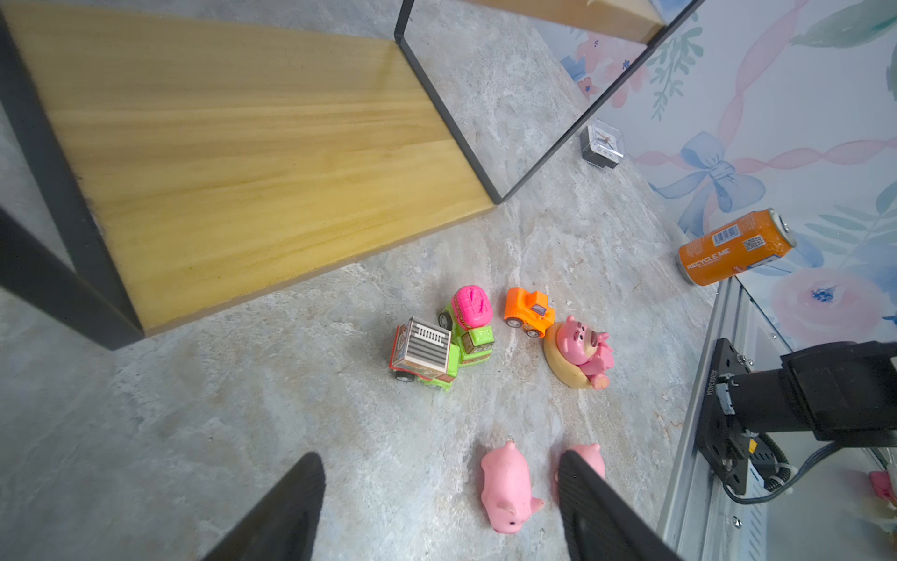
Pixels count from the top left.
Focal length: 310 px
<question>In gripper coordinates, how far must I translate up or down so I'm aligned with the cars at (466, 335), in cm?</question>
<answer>4.1 cm down</answer>
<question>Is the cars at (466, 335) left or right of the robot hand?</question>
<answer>right</answer>
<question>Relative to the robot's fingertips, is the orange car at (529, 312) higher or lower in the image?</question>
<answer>higher</answer>
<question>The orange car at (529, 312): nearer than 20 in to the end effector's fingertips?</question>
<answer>yes</answer>
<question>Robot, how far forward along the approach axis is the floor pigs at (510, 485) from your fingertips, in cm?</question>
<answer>6.3 cm</answer>
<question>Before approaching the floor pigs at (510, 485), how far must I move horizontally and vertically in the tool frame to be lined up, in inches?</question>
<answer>1.8 in to the right / 4.1 in down</answer>
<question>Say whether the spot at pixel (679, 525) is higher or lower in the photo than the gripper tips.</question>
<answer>lower</answer>
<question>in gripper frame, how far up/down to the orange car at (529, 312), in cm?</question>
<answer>4.9 cm down</answer>
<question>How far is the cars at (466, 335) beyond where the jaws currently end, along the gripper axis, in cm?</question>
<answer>12.3 cm</answer>
